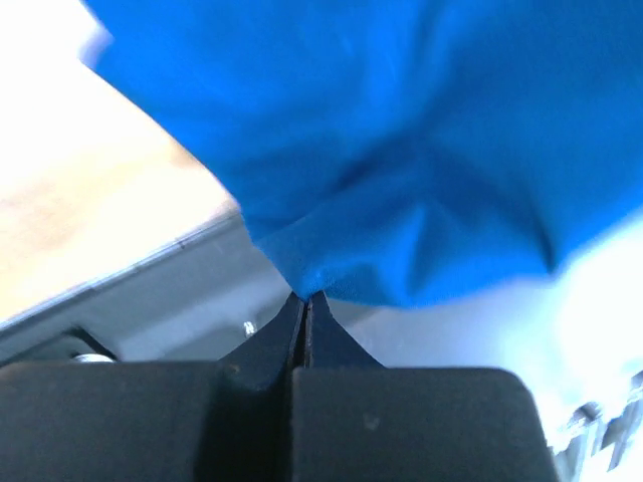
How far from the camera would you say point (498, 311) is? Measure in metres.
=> 0.38 m
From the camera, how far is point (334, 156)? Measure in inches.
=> 9 in
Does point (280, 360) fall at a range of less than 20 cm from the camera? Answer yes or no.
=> Yes
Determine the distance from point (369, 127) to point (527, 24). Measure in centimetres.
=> 9 cm
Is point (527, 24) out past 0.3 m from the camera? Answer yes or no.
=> No
